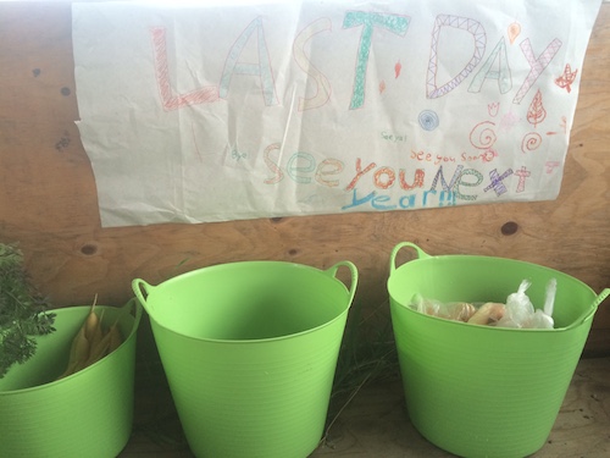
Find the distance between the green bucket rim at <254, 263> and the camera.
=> I'd say 139.0 centimeters.
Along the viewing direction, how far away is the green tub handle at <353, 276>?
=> That's 127.7 centimeters.
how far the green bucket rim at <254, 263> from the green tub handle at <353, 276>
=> Straight line: 21.0 centimeters.
